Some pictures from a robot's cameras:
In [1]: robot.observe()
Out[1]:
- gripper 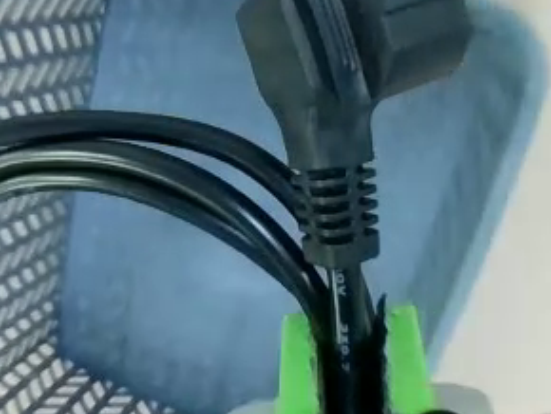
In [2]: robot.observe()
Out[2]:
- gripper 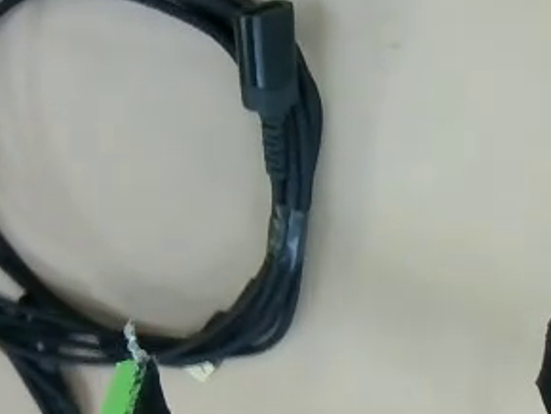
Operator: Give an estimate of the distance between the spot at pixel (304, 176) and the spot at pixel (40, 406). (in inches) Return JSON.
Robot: {"answer_in": 6.7}
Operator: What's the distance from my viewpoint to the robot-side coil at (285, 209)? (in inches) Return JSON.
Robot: {"answer_in": 8.9}
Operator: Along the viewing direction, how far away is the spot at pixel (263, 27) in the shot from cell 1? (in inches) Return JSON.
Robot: {"answer_in": 4.7}
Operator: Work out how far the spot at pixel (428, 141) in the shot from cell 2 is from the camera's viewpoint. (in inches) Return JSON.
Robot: {"answer_in": 8.9}
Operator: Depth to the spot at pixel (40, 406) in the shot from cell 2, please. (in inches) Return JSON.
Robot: {"answer_in": 11.5}
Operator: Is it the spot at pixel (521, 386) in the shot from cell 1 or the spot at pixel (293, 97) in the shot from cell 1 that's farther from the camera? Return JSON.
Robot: {"answer": "spot at pixel (521, 386) in the shot from cell 1"}
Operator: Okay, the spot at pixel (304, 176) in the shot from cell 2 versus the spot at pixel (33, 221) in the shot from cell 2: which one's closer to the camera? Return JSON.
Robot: {"answer": "spot at pixel (304, 176) in the shot from cell 2"}
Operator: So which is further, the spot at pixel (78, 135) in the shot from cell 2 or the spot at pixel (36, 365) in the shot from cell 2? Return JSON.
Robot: {"answer": "spot at pixel (36, 365) in the shot from cell 2"}
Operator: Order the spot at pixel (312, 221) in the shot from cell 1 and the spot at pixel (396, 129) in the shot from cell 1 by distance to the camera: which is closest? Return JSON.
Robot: {"answer": "spot at pixel (312, 221) in the shot from cell 1"}
